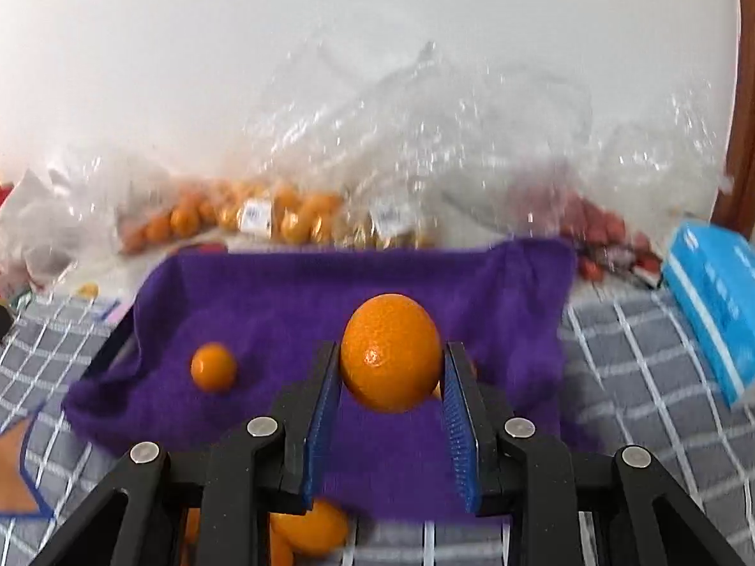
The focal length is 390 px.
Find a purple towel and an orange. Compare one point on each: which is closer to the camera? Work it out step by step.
Purple towel: at (272, 307), depth ≈ 33.3 cm
Orange: at (392, 353), depth ≈ 10.5 cm
Depths: 10.5 < 33.3
Closer to the camera: orange
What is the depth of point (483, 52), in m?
0.401
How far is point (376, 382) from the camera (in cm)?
10.3
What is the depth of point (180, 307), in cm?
32.9
